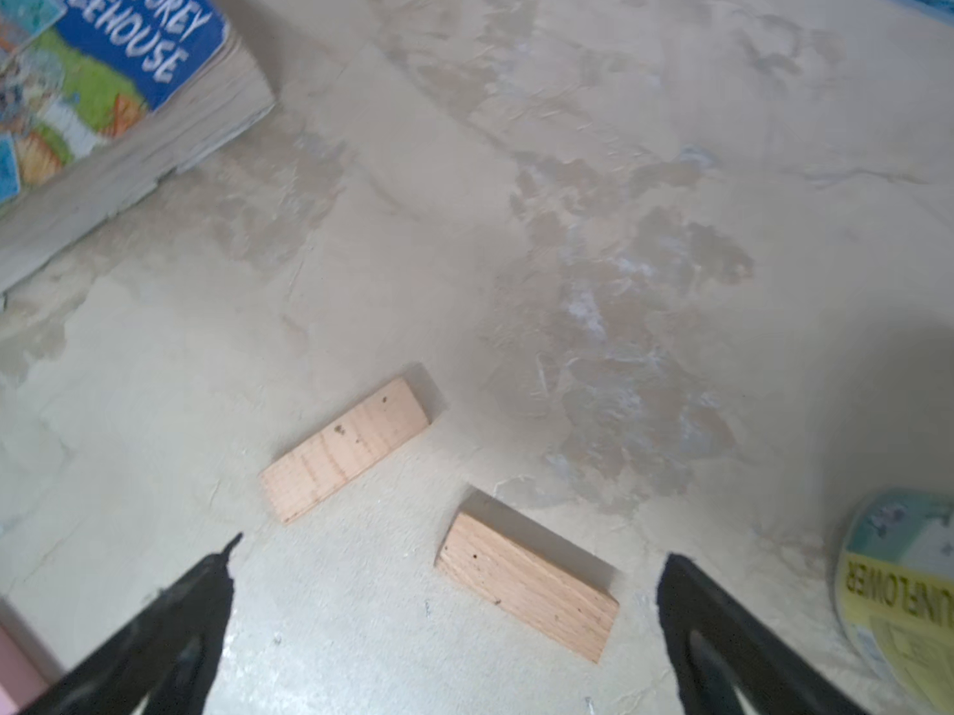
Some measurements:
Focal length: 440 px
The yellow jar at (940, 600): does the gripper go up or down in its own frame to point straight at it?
down
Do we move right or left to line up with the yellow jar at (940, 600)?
right
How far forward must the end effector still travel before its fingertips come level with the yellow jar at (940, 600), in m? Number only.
0.035
